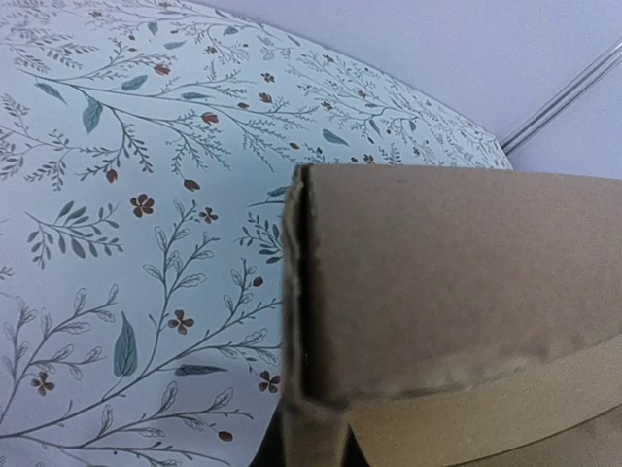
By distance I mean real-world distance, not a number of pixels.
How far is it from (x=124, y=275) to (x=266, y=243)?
0.099 m

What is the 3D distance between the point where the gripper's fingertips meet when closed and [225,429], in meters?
0.096

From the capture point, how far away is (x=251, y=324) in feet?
0.641

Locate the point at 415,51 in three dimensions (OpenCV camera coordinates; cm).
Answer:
(17.9, -29.6, 48.0)

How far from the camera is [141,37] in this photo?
27.2cm

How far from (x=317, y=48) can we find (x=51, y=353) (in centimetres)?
47.1

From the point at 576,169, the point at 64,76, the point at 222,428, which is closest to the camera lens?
the point at 222,428

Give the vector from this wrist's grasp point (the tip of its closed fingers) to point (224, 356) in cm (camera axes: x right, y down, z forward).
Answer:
(-4.8, 2.1, 8.4)

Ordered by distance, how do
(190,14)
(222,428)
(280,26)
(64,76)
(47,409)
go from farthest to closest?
(280,26) → (190,14) → (64,76) → (222,428) → (47,409)

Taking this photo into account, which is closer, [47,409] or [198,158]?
[47,409]

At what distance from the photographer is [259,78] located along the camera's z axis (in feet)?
1.070

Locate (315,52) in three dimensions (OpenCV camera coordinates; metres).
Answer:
(0.010, -0.250, 0.424)

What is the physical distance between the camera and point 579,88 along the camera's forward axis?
534 mm

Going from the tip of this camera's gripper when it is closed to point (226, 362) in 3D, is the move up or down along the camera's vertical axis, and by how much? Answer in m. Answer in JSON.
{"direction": "down", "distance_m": 0.024}

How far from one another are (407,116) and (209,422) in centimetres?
45.8

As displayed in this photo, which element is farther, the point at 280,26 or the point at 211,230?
the point at 280,26

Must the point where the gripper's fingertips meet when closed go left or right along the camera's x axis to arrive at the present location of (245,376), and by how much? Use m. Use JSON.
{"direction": "left", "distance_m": 0.037}

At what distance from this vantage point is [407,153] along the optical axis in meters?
0.401

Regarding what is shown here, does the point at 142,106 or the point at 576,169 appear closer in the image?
the point at 142,106

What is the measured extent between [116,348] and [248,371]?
76mm

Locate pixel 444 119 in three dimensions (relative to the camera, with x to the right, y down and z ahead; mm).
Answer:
(248, -199, 546)

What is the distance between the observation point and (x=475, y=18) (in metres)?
0.423

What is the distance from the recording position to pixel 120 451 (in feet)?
0.400

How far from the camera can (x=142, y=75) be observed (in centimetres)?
24.8

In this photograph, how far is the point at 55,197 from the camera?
0.166m

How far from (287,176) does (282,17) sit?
0.939 feet

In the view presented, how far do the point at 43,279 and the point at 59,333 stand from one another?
0.105ft
